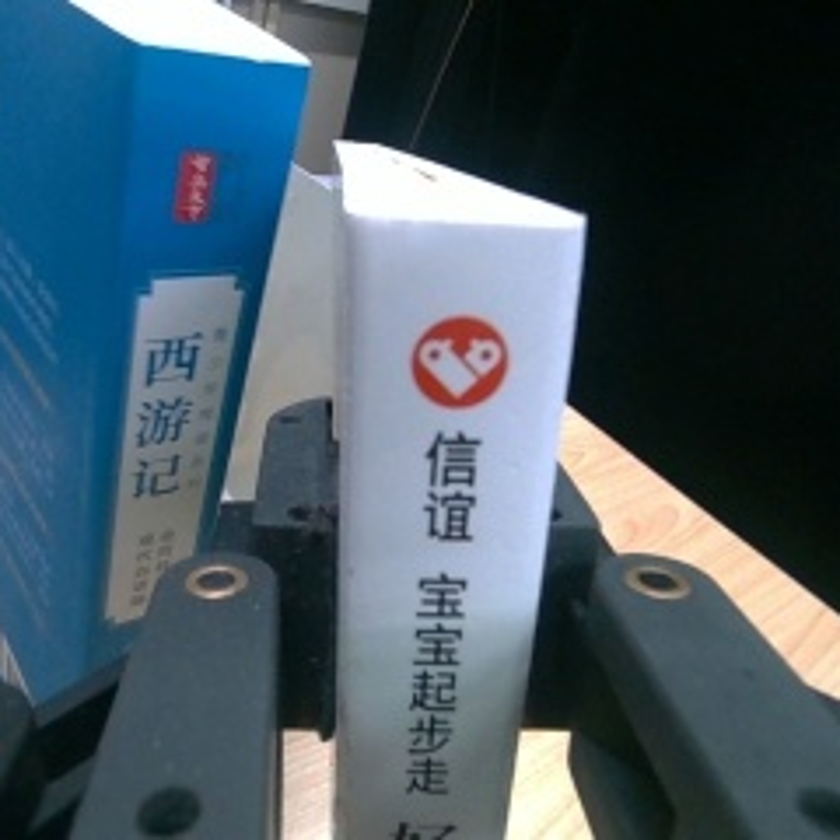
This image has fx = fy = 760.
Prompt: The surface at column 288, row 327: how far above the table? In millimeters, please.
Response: about 108 millimeters

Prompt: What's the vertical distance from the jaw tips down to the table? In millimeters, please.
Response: about 193 millimeters

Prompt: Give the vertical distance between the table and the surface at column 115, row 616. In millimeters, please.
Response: about 122 millimeters

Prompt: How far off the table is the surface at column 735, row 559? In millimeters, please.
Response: about 0 millimeters

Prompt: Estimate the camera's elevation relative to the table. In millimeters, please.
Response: about 260 millimeters

